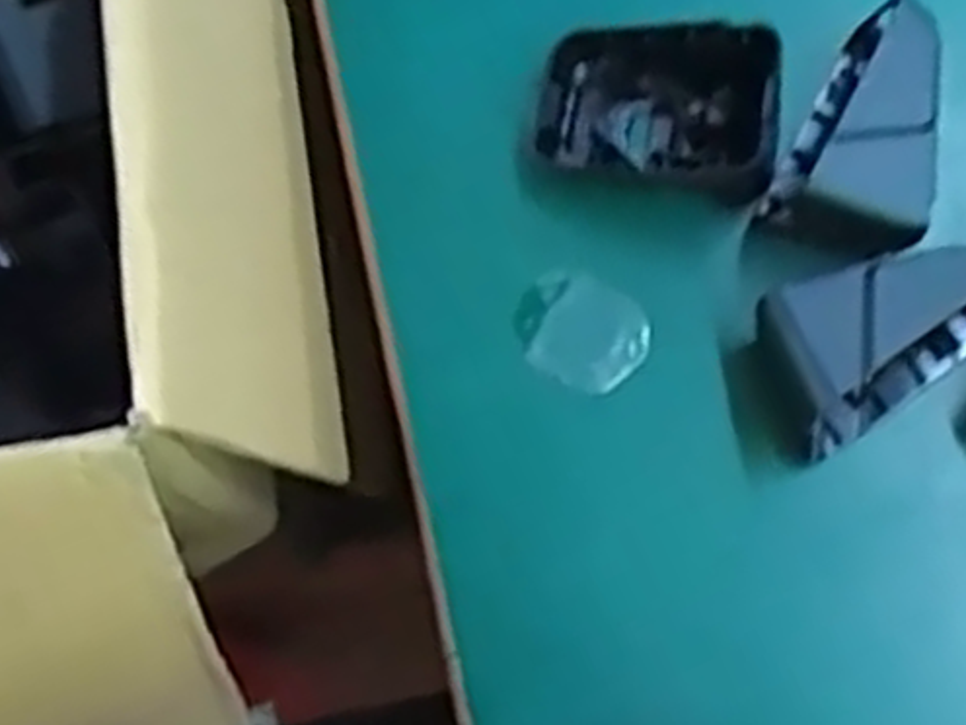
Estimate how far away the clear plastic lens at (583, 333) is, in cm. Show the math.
Endpoints: (515, 331), (651, 332)
Physical span ≈ 3.8 cm
Span in pixels = √((651 − 515)² + (332 − 331)²) = 136 px
Focal length ≈ 1450 px
Depth = focal length × physical span / span in pixels = 1450 × 3.8 / 136 = 40.5 cm
